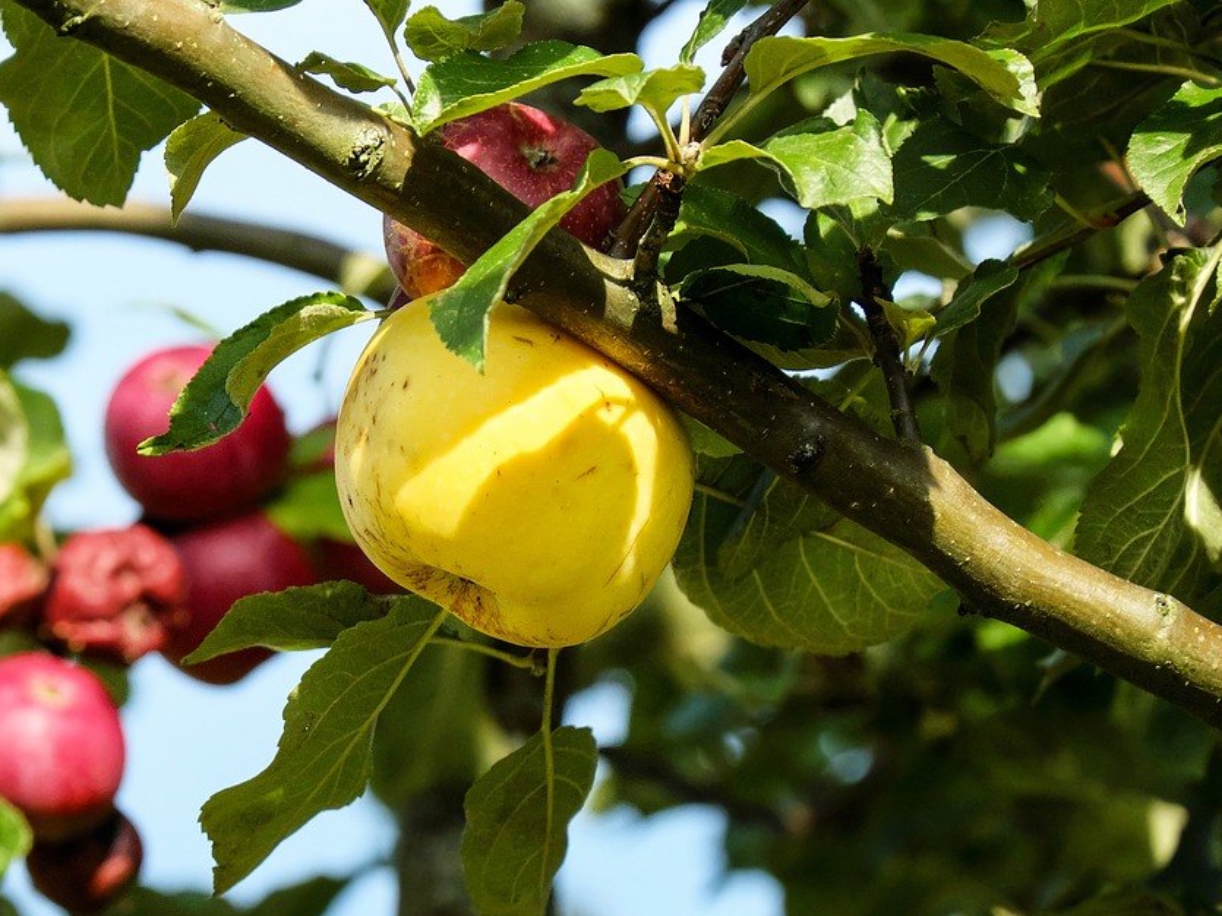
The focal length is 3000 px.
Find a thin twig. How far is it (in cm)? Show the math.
Pixel: (887, 346)
Opposite edges: (862, 248), (911, 441)
Apparent size = sqrt((911 - 862)^2 + (441 - 248)^2) = 199 px
Actual size ≈ 3.9 cm
Depth = focal length * actual size / apparent size = 3000 * 3.9 / 199 = 58.8 cm
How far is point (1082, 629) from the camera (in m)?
0.58
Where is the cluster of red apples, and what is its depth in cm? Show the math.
Pixel: (114, 621)
Opposite edges: (31, 874), (261, 391)
Apparent size = sqrt((261 - 31)^2 + (874 - 391)^2) = 535 px
Actual size ≈ 14.7 cm
Depth = focal length * actual size / apparent size = 3000 * 14.7 / 535 = 82.4 cm
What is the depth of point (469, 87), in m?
0.55
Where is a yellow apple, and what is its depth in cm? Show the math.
Pixel: (510, 476)
Opposite edges: (349, 382), (663, 562)
Apparent size = sqrt((663 - 349)^2 + (562 - 382)^2) = 362 px
Actual size ≈ 6.9 cm
Depth = focal length * actual size / apparent size = 3000 * 6.9 / 362 = 57.2 cm
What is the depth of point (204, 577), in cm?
83.5
